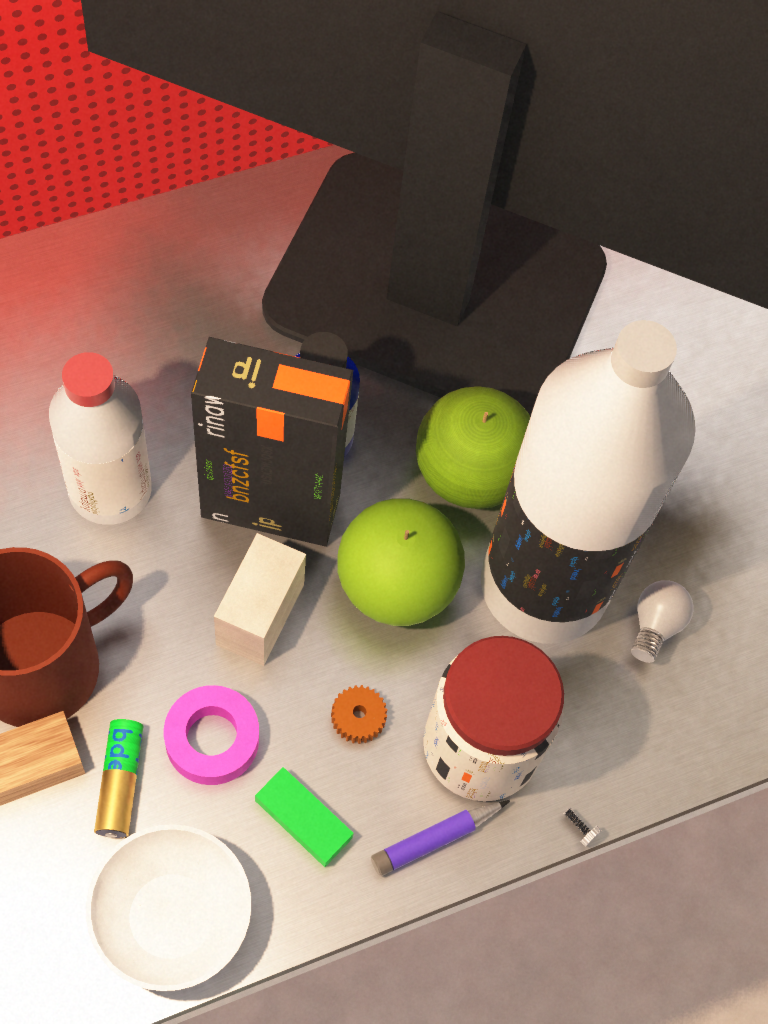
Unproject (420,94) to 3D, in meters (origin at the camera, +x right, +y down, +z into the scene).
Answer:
(0.022, -0.246, 0.942)

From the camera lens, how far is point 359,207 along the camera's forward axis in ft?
3.87

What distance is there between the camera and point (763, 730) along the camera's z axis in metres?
1.04

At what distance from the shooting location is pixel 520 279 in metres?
1.16

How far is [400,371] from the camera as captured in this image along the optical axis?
1124mm

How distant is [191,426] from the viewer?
3.628 feet

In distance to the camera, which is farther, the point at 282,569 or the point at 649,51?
the point at 282,569

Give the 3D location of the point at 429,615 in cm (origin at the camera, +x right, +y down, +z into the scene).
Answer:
(2.9, 6.6, 101.8)

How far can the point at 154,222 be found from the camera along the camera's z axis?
1174 mm

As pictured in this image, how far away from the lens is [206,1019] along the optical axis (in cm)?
156.2

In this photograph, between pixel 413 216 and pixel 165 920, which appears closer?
pixel 165 920

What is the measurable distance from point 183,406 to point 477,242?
9.19 inches

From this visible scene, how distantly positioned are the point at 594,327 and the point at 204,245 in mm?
291

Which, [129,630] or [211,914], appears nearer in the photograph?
[211,914]

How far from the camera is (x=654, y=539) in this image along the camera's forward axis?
1.09 metres

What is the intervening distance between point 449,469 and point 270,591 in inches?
5.62

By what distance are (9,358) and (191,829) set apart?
37.0 centimetres
